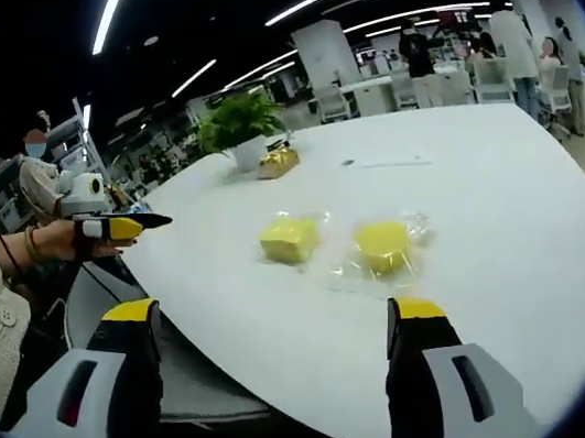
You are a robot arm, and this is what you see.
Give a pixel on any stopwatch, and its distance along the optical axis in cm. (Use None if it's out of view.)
None

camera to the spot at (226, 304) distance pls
35.9 cm

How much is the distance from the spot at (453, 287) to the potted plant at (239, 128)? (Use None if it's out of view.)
85.2 cm

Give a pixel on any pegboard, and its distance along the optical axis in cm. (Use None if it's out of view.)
None

